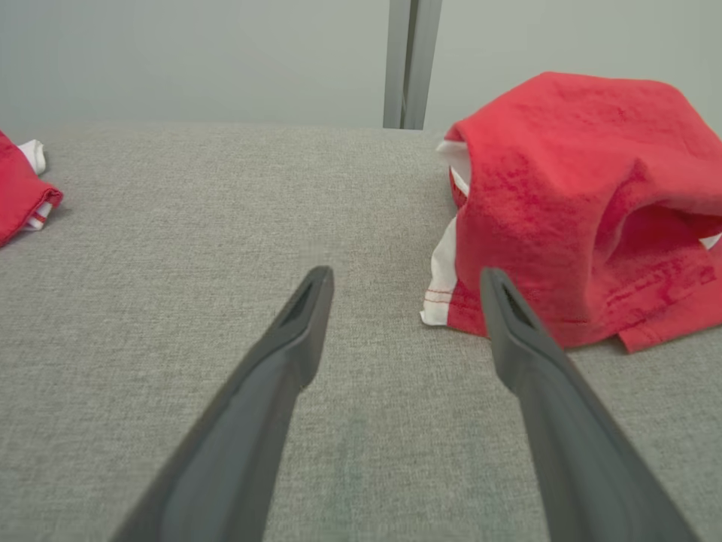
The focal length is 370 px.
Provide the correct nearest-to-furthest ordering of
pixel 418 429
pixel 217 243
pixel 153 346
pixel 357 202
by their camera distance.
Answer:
pixel 418 429, pixel 153 346, pixel 217 243, pixel 357 202

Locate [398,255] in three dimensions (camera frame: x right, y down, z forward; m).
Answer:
(0.023, -0.010, 0.221)

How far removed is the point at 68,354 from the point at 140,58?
579mm

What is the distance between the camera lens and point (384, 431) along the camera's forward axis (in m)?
0.151

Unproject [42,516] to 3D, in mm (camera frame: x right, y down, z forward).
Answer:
(-111, 85, 132)

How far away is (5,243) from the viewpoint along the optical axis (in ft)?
0.734

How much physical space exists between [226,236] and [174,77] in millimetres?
511

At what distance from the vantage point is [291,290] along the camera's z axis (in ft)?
0.660

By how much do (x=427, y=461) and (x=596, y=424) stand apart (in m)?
0.100

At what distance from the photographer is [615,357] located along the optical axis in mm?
174

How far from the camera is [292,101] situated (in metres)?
0.631

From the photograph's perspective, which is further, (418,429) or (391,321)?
(391,321)

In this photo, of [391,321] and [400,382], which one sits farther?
[391,321]

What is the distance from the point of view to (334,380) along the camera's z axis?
0.166m

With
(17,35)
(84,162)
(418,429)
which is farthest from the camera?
(17,35)

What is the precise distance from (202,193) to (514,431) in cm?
24.1

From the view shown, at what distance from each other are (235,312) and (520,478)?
0.148 meters

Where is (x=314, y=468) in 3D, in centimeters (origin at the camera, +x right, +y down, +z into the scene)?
(-1.7, 7.5, 14.3)

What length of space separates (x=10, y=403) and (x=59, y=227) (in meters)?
0.118

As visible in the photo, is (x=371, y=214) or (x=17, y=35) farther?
(x=17, y=35)

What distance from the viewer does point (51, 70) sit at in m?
0.573

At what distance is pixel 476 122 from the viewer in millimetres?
137

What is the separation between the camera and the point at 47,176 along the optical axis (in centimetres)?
28.1
